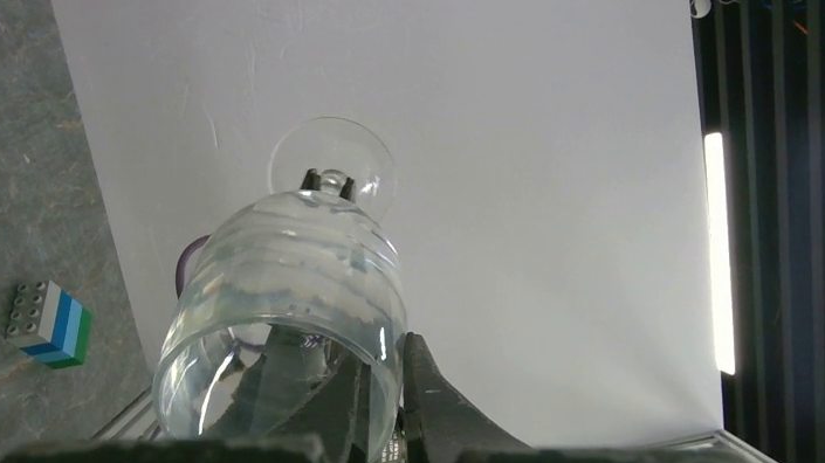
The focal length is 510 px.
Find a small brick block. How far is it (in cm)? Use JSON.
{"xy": [49, 326], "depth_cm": 50.0}
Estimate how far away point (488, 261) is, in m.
0.815
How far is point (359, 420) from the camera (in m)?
0.088
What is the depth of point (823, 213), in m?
1.830
